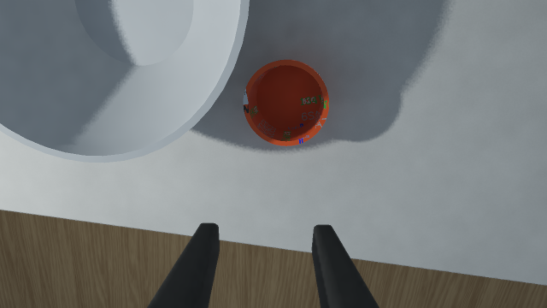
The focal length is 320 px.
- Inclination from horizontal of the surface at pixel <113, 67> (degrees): 42
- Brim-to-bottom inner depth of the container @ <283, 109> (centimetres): 2.7
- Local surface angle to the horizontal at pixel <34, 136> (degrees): 78
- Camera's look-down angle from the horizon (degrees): 71
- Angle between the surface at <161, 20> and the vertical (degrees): 90
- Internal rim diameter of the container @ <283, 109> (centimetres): 4.5
